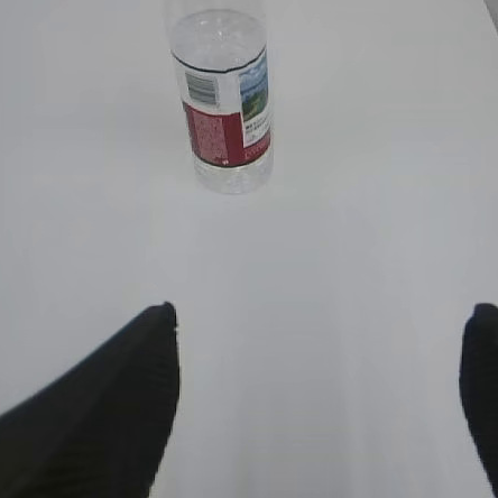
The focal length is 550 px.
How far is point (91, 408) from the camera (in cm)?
8.1
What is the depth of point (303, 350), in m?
0.356
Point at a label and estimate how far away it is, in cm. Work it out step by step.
Location: (226, 104)
Edges: (185, 113), (269, 106)
Apparent span = √((269 − 185)² + (113 − 106)²) = 84 px
Real span ≈ 5.7 cm
Depth = focal length × real span ÷ apparent span = 550 × 5.7 ÷ 84 = 37.3 cm
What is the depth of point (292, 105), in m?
0.491
